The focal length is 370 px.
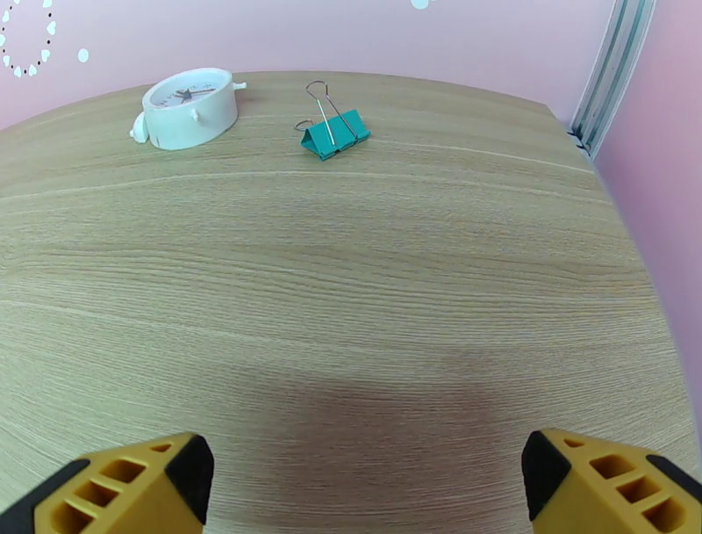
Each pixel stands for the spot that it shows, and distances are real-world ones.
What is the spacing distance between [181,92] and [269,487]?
1.026 ft

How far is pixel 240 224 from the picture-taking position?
224mm

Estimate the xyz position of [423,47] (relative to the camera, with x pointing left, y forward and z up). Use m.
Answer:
(-0.068, 0.349, 0.254)

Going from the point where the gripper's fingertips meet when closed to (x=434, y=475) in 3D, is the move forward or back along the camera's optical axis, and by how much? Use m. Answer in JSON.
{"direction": "forward", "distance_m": 0.054}

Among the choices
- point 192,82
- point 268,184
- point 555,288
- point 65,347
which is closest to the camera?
point 65,347

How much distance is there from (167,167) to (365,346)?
0.698ft

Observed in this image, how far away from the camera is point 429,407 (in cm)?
16.4

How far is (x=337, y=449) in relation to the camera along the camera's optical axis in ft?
0.490

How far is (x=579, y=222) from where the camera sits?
256 millimetres

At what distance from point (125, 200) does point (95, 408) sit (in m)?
0.160

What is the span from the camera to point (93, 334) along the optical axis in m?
0.166

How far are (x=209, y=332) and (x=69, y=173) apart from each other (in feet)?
0.815

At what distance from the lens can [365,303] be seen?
0.645 ft

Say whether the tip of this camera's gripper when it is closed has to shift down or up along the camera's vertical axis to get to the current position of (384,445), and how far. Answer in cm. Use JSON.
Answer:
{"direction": "down", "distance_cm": 2.6}

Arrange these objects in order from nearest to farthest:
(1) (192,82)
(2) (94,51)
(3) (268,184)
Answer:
(3) (268,184) < (1) (192,82) < (2) (94,51)

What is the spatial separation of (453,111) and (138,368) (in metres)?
0.347

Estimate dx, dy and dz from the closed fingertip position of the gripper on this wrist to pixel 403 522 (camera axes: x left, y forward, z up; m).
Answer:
(-0.015, 0.041, -0.056)

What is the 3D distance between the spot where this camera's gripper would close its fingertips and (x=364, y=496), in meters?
0.065

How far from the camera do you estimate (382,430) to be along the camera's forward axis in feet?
0.513

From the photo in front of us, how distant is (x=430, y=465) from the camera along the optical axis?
147mm

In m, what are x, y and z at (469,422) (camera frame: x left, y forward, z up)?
(-0.051, 0.161, -0.069)

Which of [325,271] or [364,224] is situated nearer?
[325,271]

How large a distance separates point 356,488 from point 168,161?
271 mm

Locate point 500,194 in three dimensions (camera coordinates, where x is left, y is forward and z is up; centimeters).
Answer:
(-10.5, 26.4, 6.2)

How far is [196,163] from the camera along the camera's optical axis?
259 mm

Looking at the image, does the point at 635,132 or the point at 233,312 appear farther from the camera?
the point at 635,132

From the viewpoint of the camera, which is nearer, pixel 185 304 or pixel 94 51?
pixel 185 304
